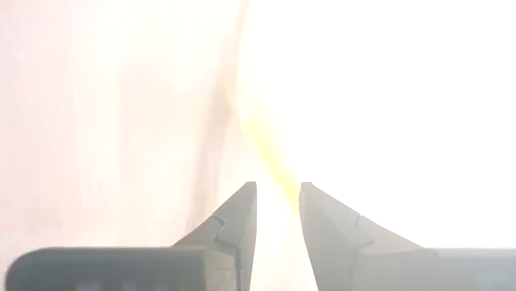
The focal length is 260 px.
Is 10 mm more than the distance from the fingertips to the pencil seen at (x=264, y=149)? No.
